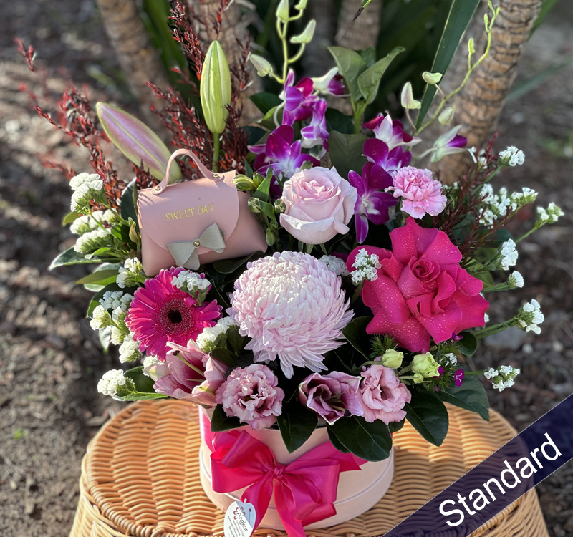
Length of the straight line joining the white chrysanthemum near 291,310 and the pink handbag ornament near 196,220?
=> 13.4 centimeters
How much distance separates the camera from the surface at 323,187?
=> 76.3 centimeters
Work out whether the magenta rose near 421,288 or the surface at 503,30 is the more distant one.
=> the surface at 503,30
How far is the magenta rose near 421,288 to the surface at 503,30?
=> 40.2 centimeters
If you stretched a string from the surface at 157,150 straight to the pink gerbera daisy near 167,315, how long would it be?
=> 17.9 centimeters
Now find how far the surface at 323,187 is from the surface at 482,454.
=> 41.3 centimeters
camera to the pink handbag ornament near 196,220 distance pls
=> 79.6 centimeters
